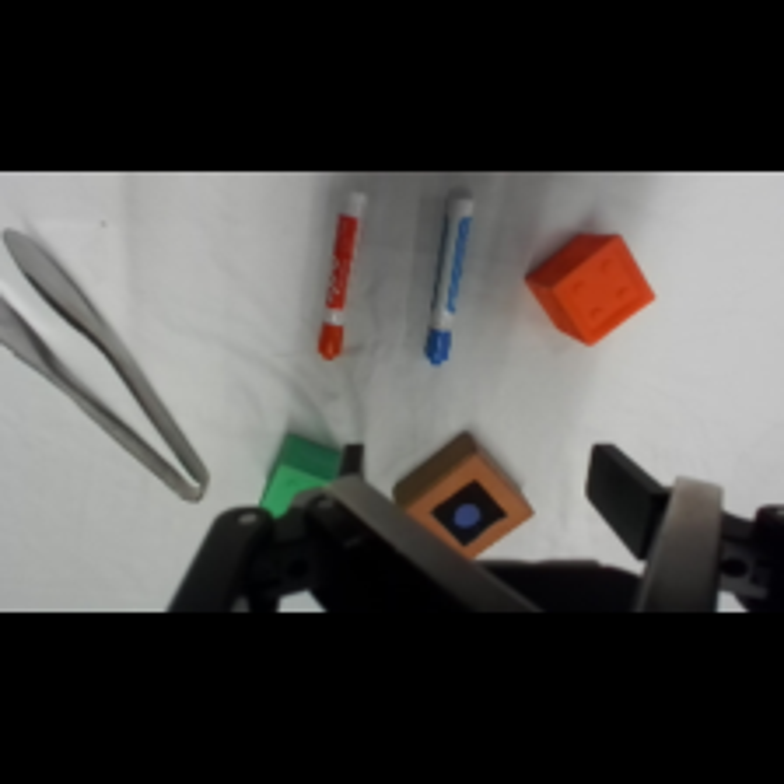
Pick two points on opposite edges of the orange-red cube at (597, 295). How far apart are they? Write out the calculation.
Physical size: about 7.5 cm
Edge pixels: (560, 245), (619, 324)
Size in the image = sqrt((619 - 560)^2 + (324 - 245)^2) = 99 px
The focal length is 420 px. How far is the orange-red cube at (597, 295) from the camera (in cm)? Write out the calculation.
Distance from the camera = focal length * physical size / size in the image = 420 * 7.5 / 99 = 31.8 cm
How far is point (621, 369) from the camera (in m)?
0.374
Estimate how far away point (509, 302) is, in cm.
34.5
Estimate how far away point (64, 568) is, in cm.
39.9
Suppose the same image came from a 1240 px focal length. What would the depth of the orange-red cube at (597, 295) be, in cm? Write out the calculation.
Distance from the camera = focal length * physical size / size in the image = 1240 * 7.5 / 99 = 93.9 cm
